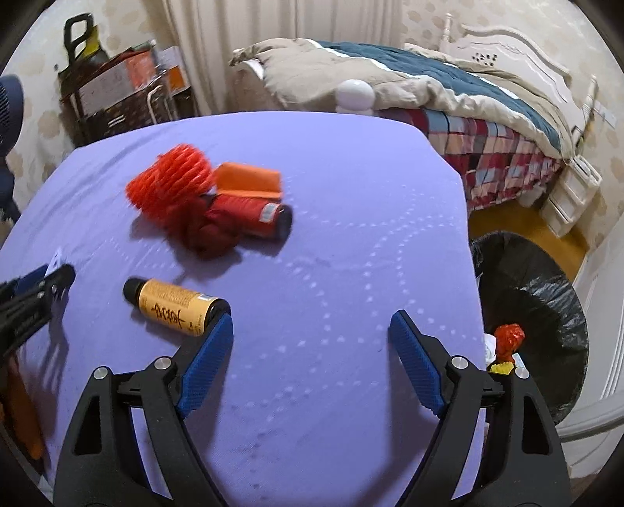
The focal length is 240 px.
please estimate depth for the spot at pixel [220, 434]
(Unit: millimeters) Just the number.
Answer: 85
What is the distance between the camera and the spot at pixel [359, 50] in millimeters? Just the number.
Answer: 709
Would the spot at pixel [471, 107] be more than 1000 millimetres from the camera in this shot?
Answer: No
Depth comparison between the spot at pixel [356, 164] and the spot at pixel [246, 89]: which is farther?
Answer: spot at pixel [246, 89]
Depth to the spot at pixel [513, 222], please. (Unit: millimeters) Just the number.
Answer: 1065
